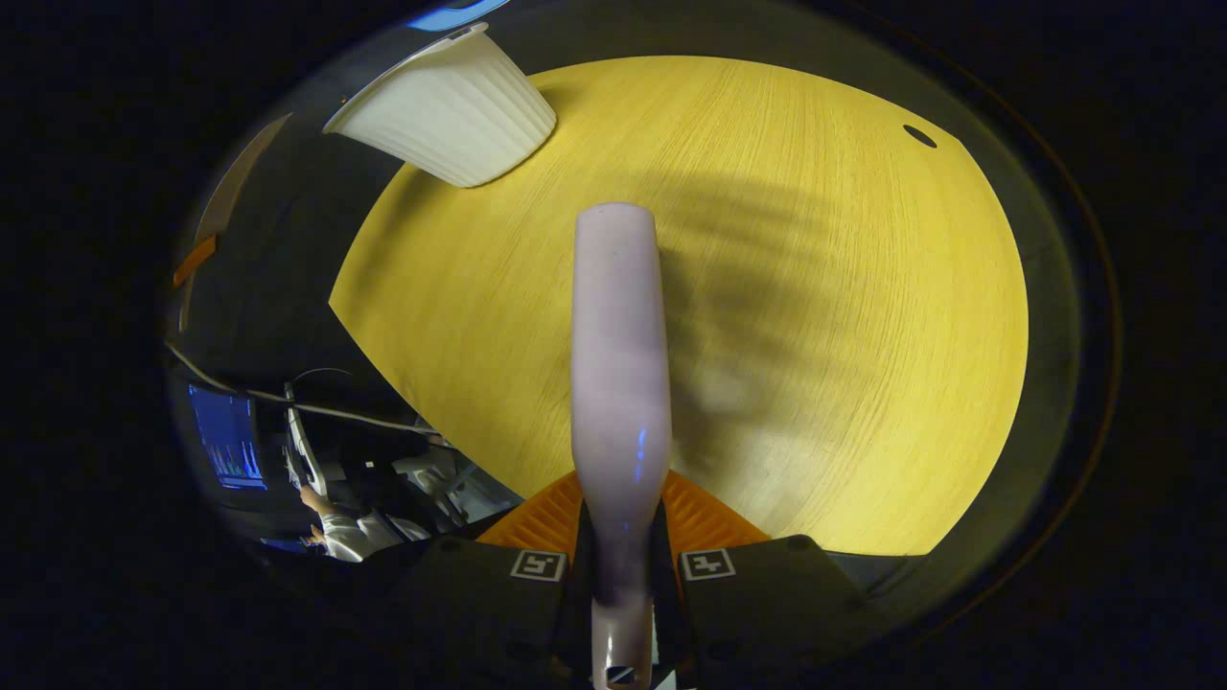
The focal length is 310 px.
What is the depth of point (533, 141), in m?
0.24
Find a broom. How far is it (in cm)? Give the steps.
Pixel: (618, 355)
Edge pixels: (572, 447), (670, 445)
Apparent size = sqrt((670 - 572)**2 + (447 - 445)**2) = 98 px
Physical size ~ 3.3 cm
Depth = focal length * physical size / apparent size = 310 * 3.3 / 98 = 10.4 cm
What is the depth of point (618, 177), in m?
0.22
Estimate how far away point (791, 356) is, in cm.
17.2
